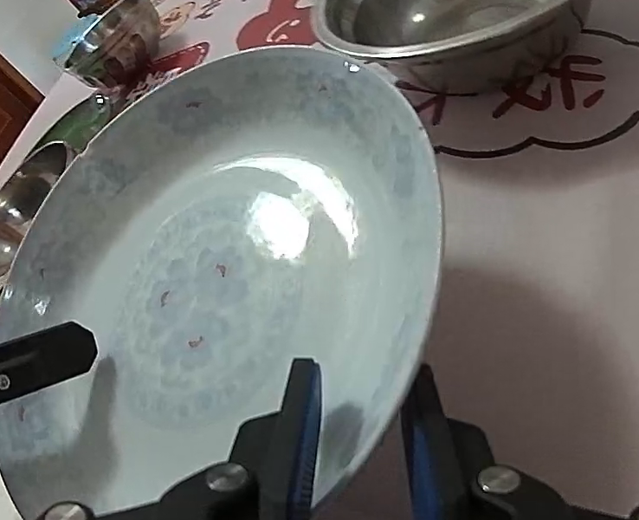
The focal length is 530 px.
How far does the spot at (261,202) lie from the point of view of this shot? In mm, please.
Approx. 176 mm.
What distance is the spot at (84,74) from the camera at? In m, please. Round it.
Approx. 0.44 m.
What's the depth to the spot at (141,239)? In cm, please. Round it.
Approx. 20 cm.
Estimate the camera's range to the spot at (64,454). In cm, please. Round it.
Approx. 16 cm.
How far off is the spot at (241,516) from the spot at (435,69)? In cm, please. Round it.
Approx. 18 cm.
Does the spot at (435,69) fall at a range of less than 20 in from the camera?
Yep.
